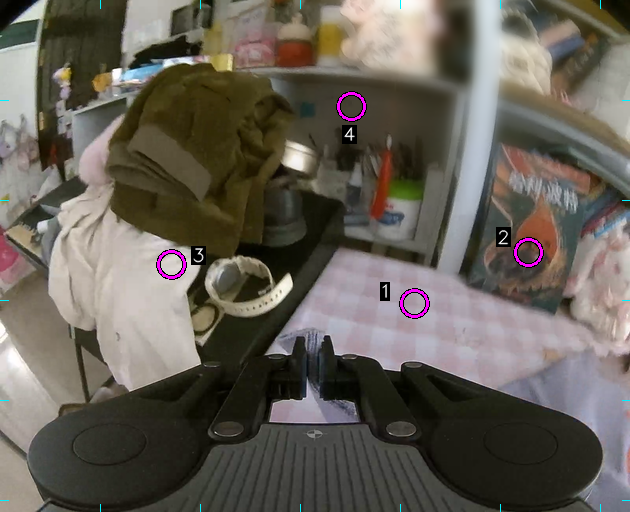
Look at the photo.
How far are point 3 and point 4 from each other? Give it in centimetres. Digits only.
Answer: 58.0
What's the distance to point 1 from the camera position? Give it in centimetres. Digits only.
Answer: 38.2
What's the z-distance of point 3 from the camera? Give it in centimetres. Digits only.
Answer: 29.6
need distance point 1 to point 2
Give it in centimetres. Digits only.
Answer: 20.5
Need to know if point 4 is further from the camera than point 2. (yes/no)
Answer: Yes
